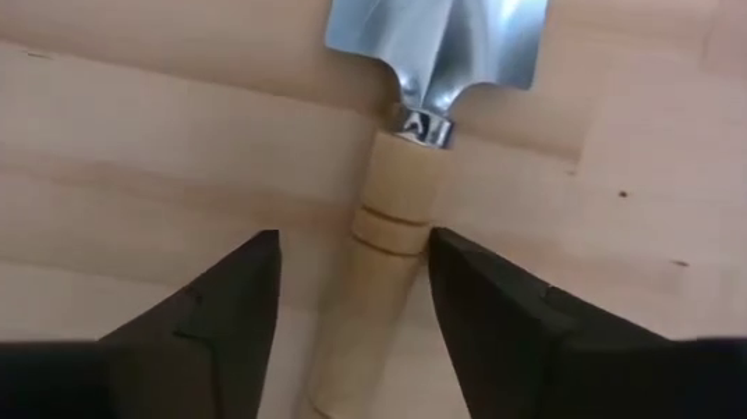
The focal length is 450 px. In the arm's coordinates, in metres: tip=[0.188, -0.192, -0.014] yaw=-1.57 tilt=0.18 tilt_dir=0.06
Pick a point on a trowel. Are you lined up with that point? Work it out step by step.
Trowel: pixel (439, 0)
Spot straight below the gripper: (357, 247)
Offset right in the image ≈ 0.017 m
Offset up in the image ≈ 0.057 m
Image right, in the arm's axes = (cos(yaw), sin(yaw)) = (cos(-1.57), sin(-1.57)) = (0.001, -1.000)
Image up, in the arm's axes = (-sin(yaw), cos(yaw)) = (1.000, 0.001)
Move = offset right · image right + offset up · image up = 0.017 · (0.001, -1.000) + 0.057 · (1.000, 0.001) = (0.057, -0.017) m
New position = tip + move = (0.188, -0.192) + (0.057, -0.017) = (0.245, -0.209) m
Distance to move = √(0.057² + (-0.017)²) = 0.059 m
Lined up (within 0.02 m)? 0.059 ≥ 0.02, so no
